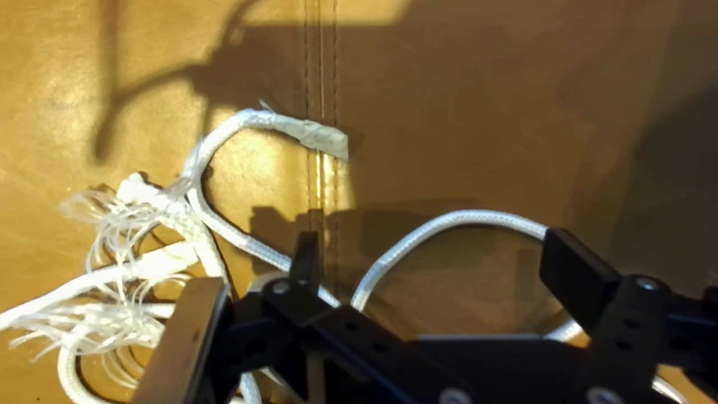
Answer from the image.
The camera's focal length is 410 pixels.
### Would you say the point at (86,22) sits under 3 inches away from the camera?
no

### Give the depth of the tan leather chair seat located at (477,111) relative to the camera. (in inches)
6.7

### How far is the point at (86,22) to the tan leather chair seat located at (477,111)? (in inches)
6.4

